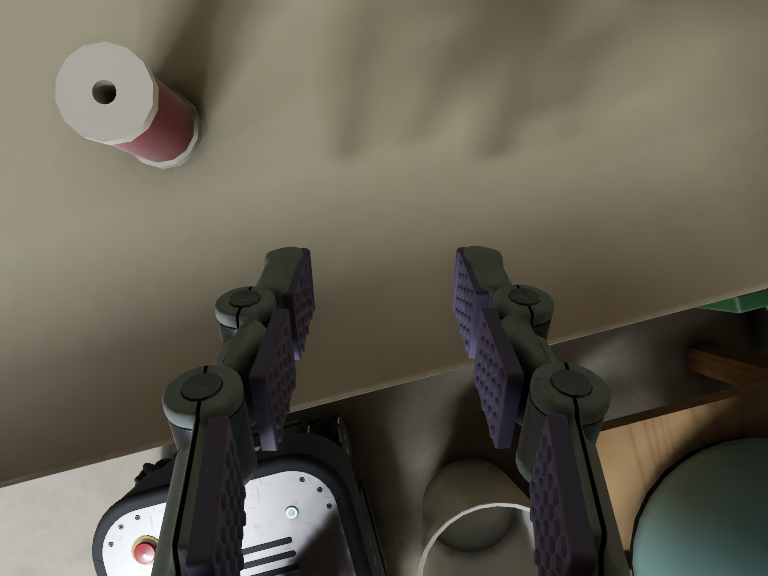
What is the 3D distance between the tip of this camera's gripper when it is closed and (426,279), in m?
0.069

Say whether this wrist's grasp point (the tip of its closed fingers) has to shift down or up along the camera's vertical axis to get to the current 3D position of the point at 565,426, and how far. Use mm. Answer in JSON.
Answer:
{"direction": "down", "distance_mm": 19}

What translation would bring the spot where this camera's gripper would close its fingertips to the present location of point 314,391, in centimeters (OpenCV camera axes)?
(-3.0, 3.8, 6.8)

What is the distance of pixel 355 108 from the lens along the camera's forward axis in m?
0.202

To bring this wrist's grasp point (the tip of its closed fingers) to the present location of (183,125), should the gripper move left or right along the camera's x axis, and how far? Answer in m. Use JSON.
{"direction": "left", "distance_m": 0.077}

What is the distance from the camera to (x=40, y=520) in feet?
3.281

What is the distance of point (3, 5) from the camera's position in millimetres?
198

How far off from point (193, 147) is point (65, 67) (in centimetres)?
5.0

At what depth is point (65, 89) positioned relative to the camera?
0.516 ft

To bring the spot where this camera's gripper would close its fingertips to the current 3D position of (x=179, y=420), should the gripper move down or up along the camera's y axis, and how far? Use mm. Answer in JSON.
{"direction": "down", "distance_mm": 18}

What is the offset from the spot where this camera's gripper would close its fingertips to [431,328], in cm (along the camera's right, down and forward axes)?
(2.0, 1.1, 6.7)

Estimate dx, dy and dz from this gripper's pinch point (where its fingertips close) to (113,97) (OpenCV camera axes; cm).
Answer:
(-9.4, -7.2, 2.9)

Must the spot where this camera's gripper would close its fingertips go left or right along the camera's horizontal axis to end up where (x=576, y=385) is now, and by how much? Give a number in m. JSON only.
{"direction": "right", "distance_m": 0.037}

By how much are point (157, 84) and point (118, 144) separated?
0.025 meters

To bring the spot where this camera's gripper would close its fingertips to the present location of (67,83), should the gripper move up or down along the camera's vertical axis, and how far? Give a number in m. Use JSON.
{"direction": "up", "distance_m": 0.072}

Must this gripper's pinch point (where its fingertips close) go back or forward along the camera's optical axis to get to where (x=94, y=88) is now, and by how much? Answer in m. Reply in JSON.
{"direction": "forward", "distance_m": 0.018}

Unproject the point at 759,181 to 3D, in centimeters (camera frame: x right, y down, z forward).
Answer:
(15.9, -4.5, 20.6)

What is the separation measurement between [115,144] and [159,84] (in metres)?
0.026

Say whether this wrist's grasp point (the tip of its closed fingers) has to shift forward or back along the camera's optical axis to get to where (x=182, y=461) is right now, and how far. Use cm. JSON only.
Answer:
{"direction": "back", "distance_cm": 5.3}

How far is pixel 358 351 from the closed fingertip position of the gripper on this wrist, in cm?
7.1
